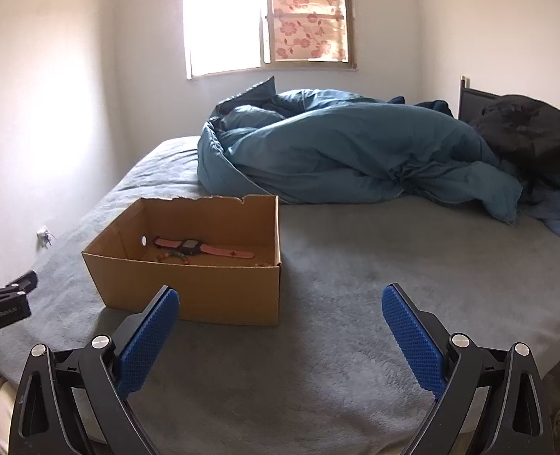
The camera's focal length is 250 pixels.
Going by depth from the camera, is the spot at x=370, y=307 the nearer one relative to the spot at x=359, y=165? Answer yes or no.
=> Yes
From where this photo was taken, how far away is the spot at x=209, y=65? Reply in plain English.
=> The camera sees the spot at x=209, y=65 at a depth of 1.70 meters.
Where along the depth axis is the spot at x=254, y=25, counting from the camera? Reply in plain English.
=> In this image, the depth of the spot at x=254, y=25 is roughly 1.53 meters.
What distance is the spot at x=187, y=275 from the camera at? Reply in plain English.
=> From the lens, the spot at x=187, y=275 is about 0.28 meters away.
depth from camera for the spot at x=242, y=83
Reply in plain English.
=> The spot at x=242, y=83 lies at roughly 1.76 meters from the camera.
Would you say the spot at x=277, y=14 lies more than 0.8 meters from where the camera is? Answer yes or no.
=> Yes
